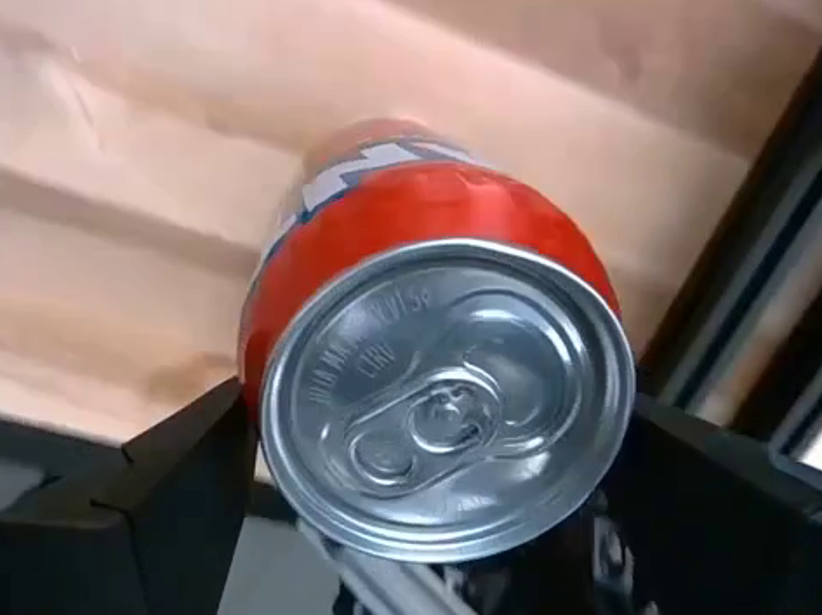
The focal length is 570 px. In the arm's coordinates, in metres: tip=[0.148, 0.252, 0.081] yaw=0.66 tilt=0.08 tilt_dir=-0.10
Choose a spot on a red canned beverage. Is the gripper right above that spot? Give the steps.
Red canned beverage: at (444, 381)
Spot straight below the gripper: (436, 397)
Gap right in the image ≈ -0.002 m
Gap up in the image ≈ 0.017 m
Image right, in the arm's axes = (cos(yaw), sin(yaw)) = (cos(0.66), sin(0.66)) = (0.790, 0.613)
Image up, in the arm's axes = (-sin(yaw), cos(yaw)) = (-0.613, 0.790)
Move = gap right × image right + gap up × image up = -0.002 × (0.790, 0.613) + 0.017 × (-0.613, 0.790) = (-0.012, 0.012) m
New position = tip + move = (0.148, 0.252) + (-0.012, 0.012) = (0.136, 0.264) m
Length of the move = √((-0.012)² + 0.012²) = 0.017 m
Lined up (within 0.02 m)? 0.017 < 0.02, so yes
